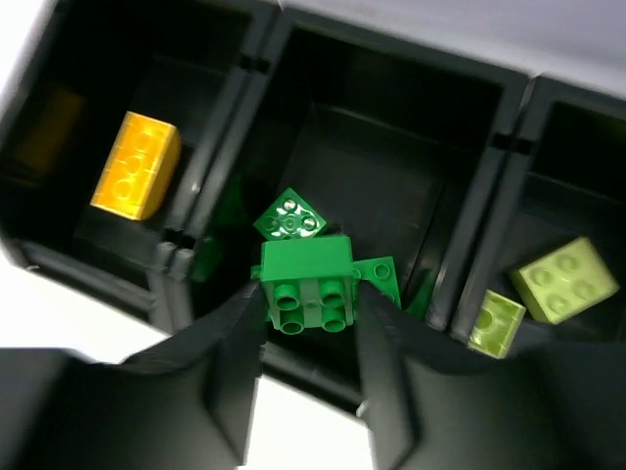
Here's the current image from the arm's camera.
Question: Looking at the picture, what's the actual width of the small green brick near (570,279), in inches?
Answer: Approximately 2 in.

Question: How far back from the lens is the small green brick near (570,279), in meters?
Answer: Approximately 0.20 m.

